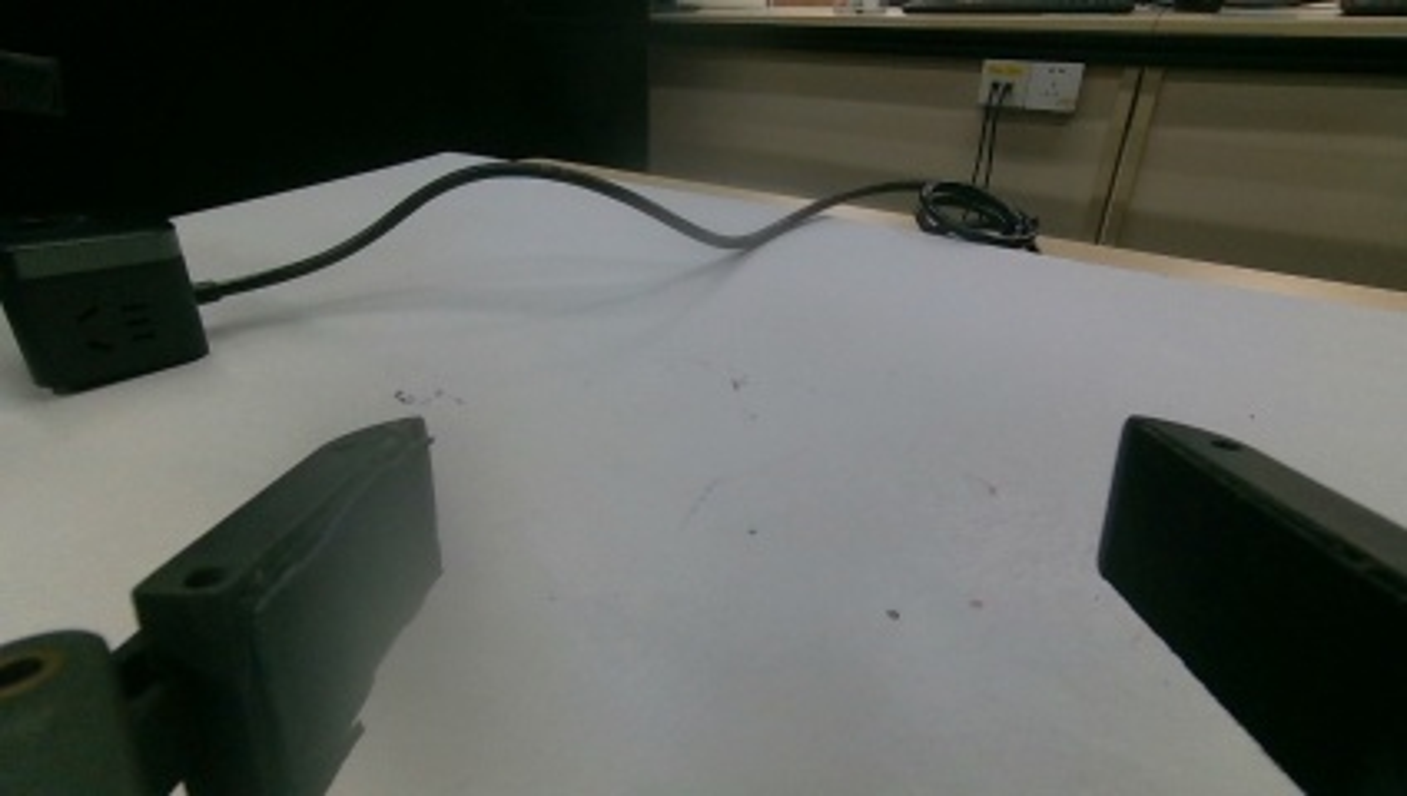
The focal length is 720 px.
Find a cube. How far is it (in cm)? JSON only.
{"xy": [101, 306], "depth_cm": 27.6}
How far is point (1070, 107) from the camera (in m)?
1.301
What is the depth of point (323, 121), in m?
0.914
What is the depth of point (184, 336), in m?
0.299
